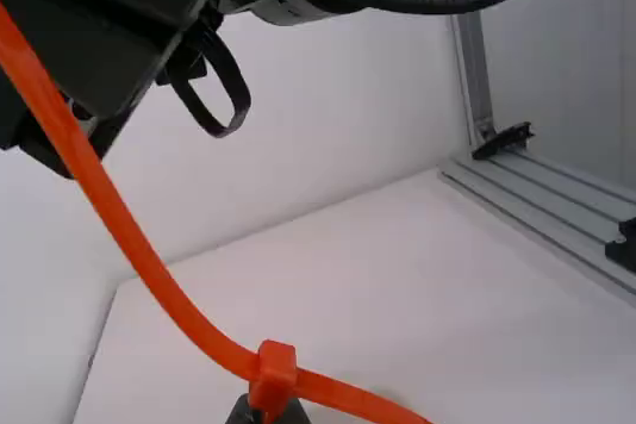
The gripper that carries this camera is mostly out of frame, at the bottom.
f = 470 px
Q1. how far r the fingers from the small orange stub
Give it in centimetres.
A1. About 1.6 centimeters

